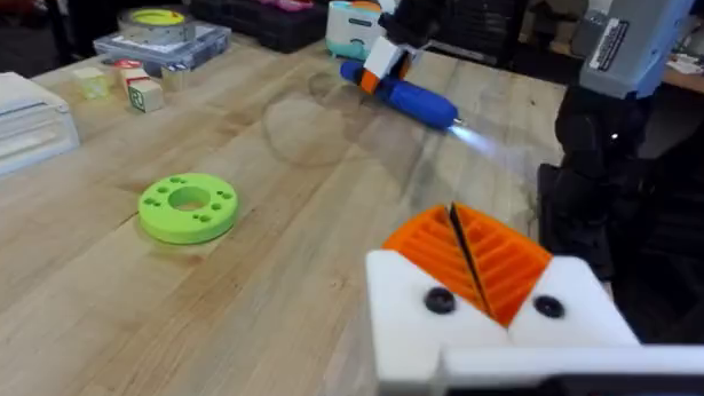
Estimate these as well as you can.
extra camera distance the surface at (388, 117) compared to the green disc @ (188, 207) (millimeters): 232
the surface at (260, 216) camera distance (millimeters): 418
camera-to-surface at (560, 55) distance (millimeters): 1712
